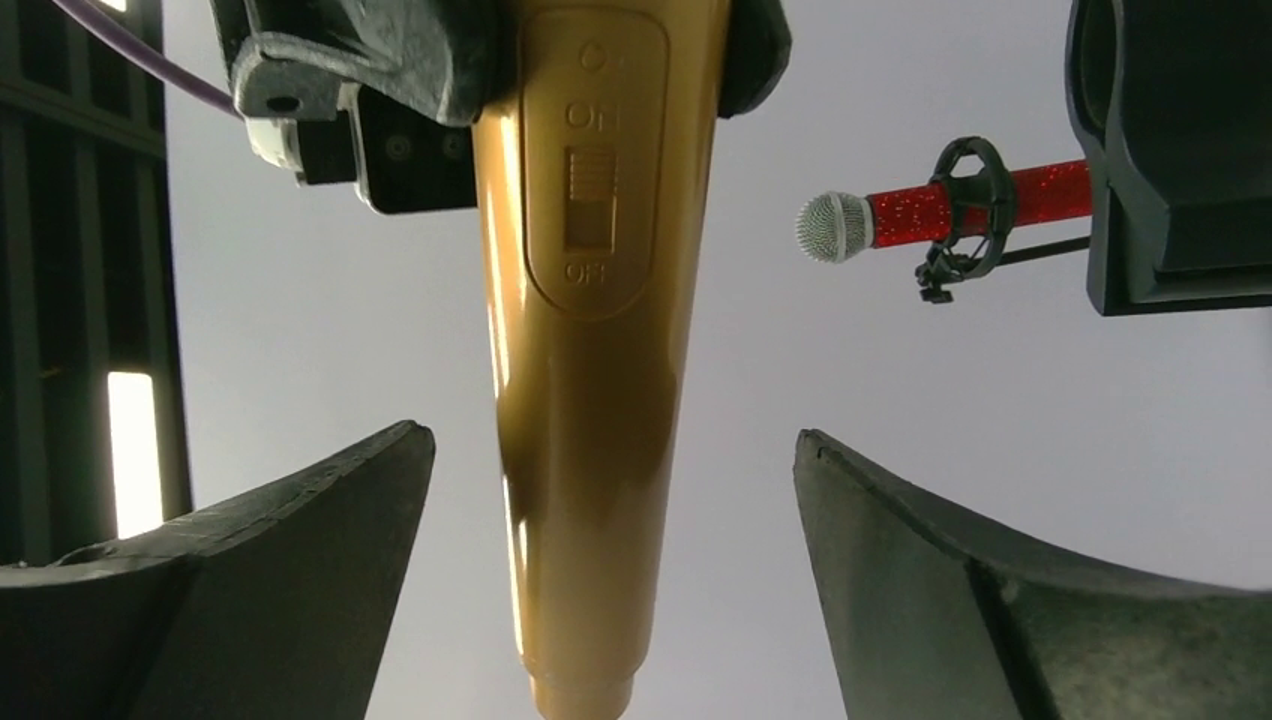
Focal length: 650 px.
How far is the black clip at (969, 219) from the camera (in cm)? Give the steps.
True span ≈ 9.8 cm
Opposite edges: (959, 280), (983, 138)
Span in pixels = √((983 − 959)² + (280 − 138)²) = 144 px
Distance from the camera = focal length × true span / span in pixels = 650 × 9.8 / 144 = 44.2 cm
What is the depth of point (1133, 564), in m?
0.60
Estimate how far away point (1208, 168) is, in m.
0.15
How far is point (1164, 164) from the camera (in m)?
0.15
